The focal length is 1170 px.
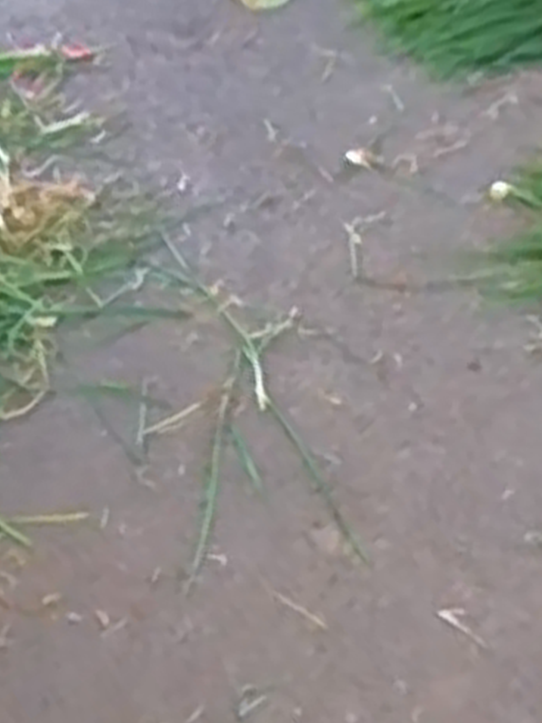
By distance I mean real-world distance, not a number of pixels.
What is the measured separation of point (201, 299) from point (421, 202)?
29.2 centimetres

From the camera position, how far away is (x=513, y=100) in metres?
1.46

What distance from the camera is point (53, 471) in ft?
3.37

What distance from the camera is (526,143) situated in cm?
139.9

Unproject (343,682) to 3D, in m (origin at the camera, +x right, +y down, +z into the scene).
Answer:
(0.054, 0.238, 0.864)

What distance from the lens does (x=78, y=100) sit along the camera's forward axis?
1512 millimetres

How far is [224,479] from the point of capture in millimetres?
1016

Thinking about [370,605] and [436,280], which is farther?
[436,280]

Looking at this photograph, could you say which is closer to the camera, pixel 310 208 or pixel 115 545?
pixel 115 545

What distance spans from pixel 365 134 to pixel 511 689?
0.77 meters

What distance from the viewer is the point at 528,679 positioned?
860mm

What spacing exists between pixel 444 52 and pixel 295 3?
10.17 inches

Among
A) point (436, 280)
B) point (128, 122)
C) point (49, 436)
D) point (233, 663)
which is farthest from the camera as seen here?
point (128, 122)

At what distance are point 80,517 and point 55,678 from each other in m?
0.16

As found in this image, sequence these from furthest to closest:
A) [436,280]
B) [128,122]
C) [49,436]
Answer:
[128,122]
[436,280]
[49,436]

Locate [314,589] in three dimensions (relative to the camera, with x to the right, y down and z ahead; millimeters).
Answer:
(35, 182, 928)

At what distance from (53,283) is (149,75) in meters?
0.46

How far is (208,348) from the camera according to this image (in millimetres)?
1144

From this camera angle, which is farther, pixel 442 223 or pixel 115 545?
pixel 442 223

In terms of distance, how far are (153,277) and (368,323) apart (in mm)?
233

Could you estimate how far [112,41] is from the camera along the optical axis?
1.62 metres

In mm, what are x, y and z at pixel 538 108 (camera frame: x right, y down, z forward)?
(326, -309, 1446)

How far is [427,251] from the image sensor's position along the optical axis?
125.0cm
